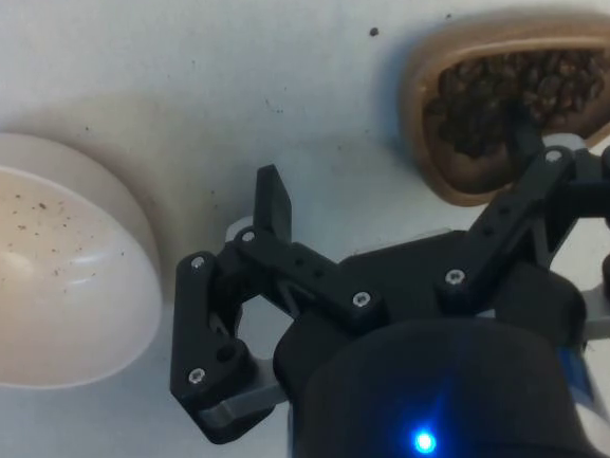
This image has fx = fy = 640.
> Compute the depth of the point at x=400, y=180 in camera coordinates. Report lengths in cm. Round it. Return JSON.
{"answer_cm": 29}
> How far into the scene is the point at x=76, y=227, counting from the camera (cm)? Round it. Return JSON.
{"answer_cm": 30}
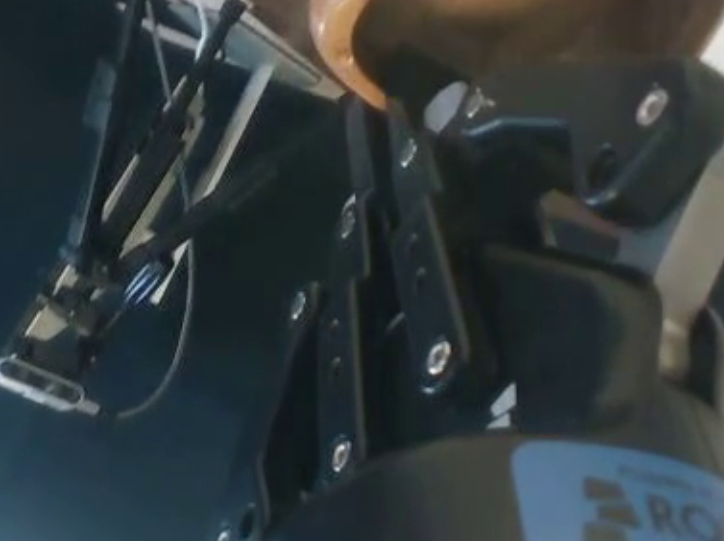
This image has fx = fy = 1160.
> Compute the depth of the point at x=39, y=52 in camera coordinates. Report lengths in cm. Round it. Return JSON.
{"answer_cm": 254}
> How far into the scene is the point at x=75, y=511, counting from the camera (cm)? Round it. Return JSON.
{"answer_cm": 185}
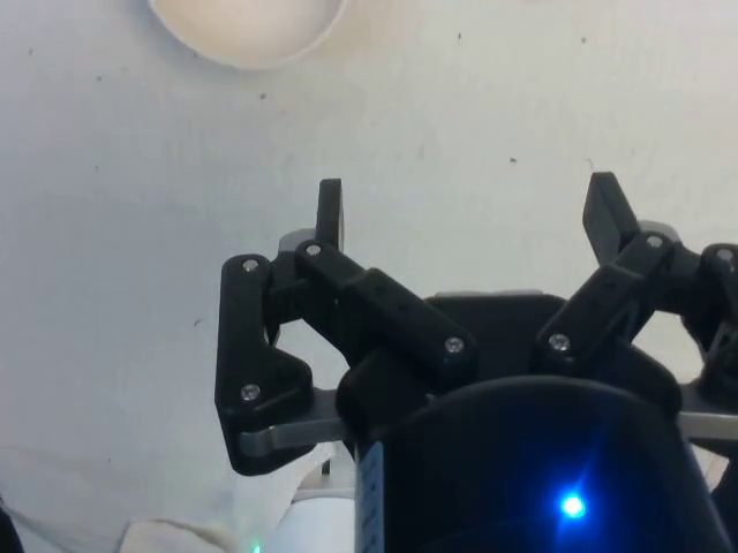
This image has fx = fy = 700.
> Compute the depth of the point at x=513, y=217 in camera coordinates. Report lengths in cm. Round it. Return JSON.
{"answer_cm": 57}
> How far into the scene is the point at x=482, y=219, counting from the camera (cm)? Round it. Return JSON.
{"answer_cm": 57}
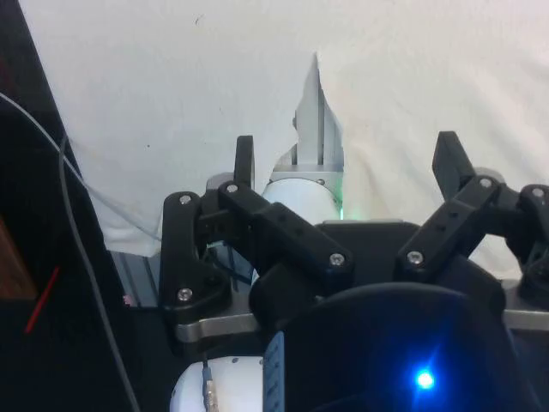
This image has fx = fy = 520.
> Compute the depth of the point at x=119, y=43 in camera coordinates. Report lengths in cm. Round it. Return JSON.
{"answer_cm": 69}
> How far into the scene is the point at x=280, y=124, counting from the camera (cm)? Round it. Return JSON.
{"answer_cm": 75}
